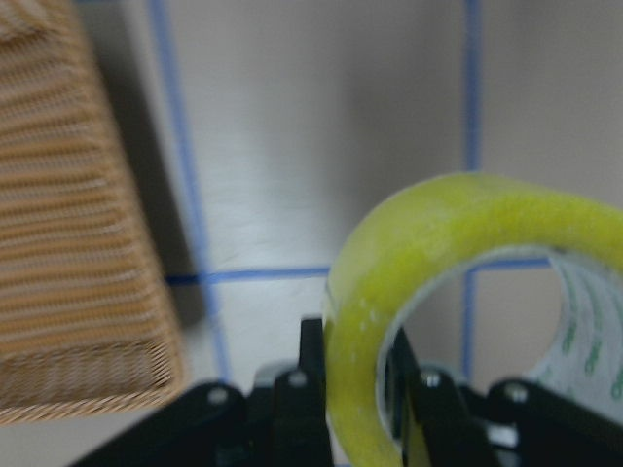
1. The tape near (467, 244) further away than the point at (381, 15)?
No.
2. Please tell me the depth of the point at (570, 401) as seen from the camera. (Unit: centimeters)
10.0 cm.
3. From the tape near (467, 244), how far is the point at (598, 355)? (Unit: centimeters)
8.2 cm.
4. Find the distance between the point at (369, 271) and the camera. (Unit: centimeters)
11.8 cm.
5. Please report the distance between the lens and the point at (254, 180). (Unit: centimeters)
39.1 cm.
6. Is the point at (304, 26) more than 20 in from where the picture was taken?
No.
